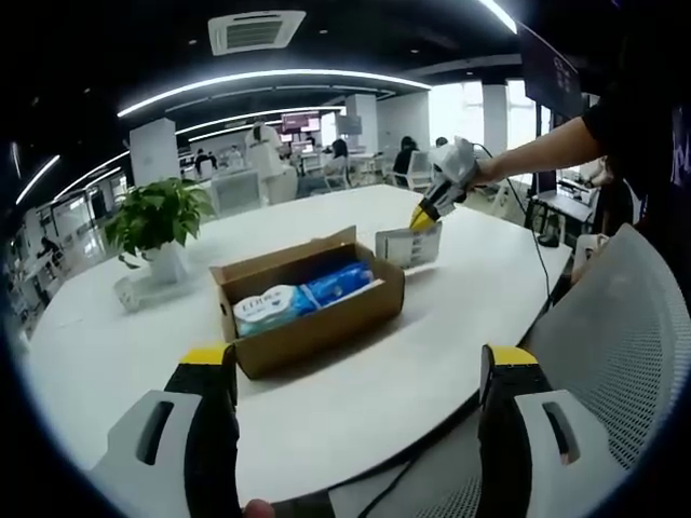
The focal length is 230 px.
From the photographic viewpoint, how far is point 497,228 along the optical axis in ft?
2.39

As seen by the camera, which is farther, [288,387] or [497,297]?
[497,297]

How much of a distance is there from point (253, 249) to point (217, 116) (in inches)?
260.19

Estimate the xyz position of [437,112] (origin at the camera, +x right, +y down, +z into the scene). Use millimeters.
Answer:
(2192, -3671, 5031)

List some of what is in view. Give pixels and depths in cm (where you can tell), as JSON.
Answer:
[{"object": "potted plant", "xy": [157, 221]}, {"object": "white-labelled pack", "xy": [265, 309], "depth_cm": 33.8}, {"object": "brown shoe box", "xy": [324, 329], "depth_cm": 31.7}, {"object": "blue pack", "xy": [337, 285], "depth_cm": 40.1}, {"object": "grey mesh chair", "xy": [615, 356]}]

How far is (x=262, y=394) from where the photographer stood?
260 millimetres

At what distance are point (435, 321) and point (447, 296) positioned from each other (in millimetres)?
79

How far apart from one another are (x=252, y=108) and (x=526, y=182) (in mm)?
6791

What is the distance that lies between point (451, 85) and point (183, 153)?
7.59 m

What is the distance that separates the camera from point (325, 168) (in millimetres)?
3225

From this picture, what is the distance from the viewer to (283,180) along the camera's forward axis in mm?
2953

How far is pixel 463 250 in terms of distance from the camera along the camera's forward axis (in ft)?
1.96

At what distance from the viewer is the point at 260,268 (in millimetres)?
529

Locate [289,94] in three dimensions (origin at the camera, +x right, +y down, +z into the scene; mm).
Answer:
(-1839, -4369, 5142)

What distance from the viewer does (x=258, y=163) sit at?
2.54m

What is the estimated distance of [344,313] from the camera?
32.6 centimetres

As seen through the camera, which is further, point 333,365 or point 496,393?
point 333,365

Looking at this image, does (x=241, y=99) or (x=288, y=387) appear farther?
(x=241, y=99)
